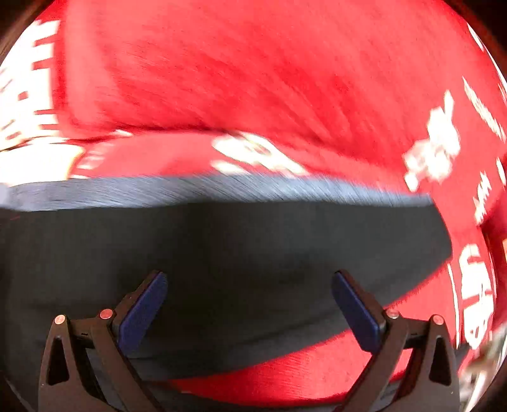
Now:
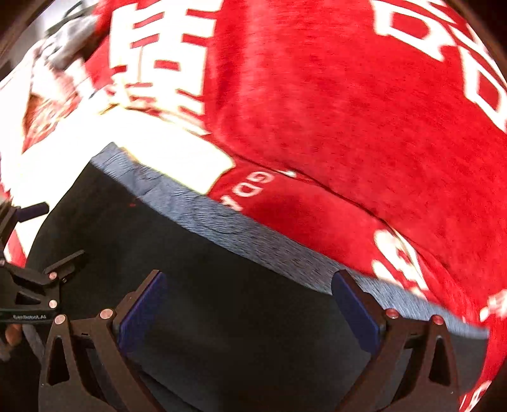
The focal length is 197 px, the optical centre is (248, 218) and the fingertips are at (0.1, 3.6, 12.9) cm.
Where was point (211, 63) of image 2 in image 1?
[55, 78]
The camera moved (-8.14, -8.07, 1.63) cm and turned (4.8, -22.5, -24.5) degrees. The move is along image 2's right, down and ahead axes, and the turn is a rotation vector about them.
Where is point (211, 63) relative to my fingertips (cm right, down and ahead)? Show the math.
Match in image 1: (55, 78)
Lens distortion: too large to triangulate
Estimated depth ≈ 19.5 cm
Right of the camera ≈ -4.8 cm
Down from the camera ≈ -20.1 cm
From the fingertips = (right, down, depth) − fingertips = (-4.8, -20.1, 19.5) − (0.1, 3.6, 12.9) = (-4.9, -23.7, 6.6) cm
Between the fingers? no
